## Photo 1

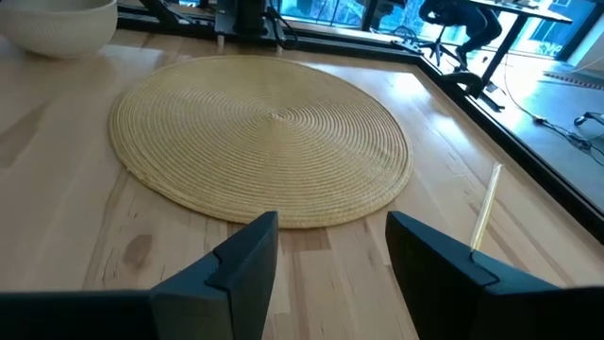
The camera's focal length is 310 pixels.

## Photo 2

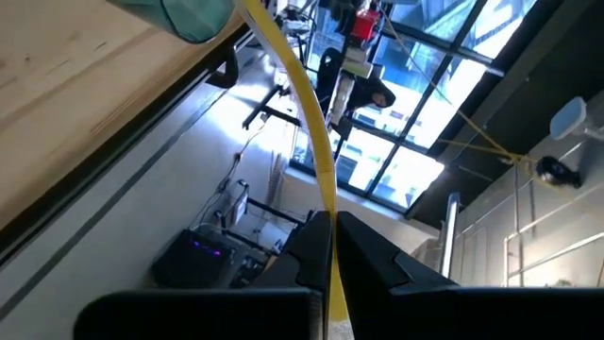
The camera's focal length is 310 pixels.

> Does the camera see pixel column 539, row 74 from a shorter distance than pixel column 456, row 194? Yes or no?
Yes.
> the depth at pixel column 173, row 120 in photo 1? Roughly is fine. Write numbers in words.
Thirty-three centimetres.
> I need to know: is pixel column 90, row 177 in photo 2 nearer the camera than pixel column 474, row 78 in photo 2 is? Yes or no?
Yes.
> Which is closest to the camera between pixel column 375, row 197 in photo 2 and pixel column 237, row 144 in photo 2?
Pixel column 237, row 144 in photo 2.
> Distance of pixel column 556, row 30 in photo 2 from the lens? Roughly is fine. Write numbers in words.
Two hundred fifty-four centimetres.
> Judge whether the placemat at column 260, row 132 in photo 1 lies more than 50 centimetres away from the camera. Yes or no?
No.
